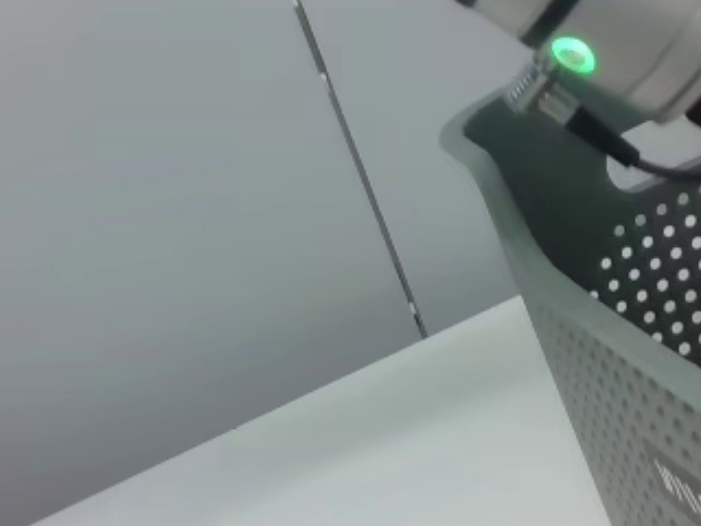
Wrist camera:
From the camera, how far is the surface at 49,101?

roughly 822 millimeters

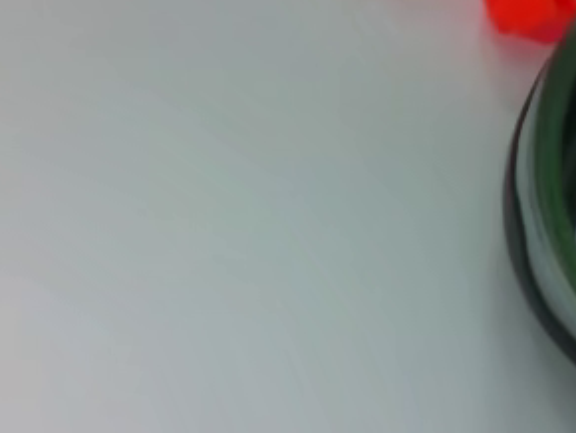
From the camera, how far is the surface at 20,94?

roughly 221 millimeters

